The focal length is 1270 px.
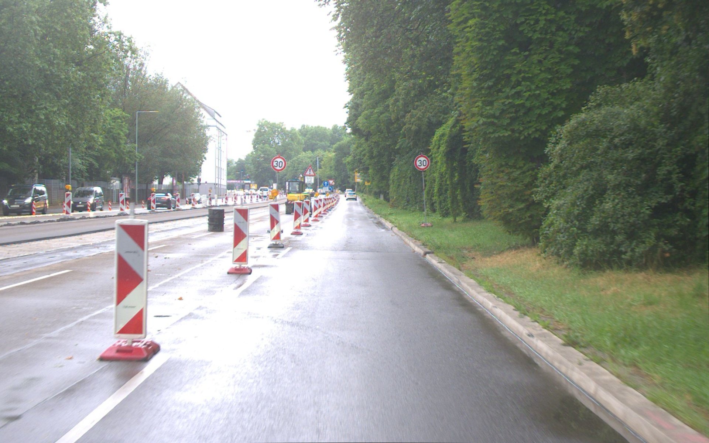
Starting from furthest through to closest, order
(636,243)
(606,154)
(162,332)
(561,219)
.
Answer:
1. (561,219)
2. (606,154)
3. (636,243)
4. (162,332)

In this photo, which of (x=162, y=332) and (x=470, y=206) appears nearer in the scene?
(x=162, y=332)

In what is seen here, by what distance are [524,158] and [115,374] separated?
17.3 m

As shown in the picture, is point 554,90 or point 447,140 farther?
point 447,140

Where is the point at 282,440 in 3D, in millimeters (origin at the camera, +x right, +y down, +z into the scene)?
(-412, 1308, 7448)

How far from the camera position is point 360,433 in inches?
299

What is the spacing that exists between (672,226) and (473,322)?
6.53m

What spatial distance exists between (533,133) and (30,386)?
17389 mm

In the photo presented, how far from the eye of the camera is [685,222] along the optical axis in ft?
65.8

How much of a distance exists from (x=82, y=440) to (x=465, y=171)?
149 ft

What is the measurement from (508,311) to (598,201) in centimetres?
544

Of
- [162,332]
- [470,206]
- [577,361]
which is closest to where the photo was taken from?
[577,361]

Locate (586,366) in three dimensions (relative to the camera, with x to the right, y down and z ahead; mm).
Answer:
(1888, 1196, 10213)

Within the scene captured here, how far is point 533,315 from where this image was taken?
562 inches

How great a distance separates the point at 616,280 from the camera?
1831 centimetres

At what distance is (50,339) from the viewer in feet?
39.8

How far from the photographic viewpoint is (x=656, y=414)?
25.7 ft

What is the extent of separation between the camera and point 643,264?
19697mm

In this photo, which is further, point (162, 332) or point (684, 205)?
point (684, 205)

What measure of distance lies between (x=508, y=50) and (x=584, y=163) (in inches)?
201

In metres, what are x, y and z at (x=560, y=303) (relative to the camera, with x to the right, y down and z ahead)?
(2.47, 1.02, 14.99)

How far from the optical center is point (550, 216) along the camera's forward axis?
25731mm

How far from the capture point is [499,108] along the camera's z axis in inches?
1004
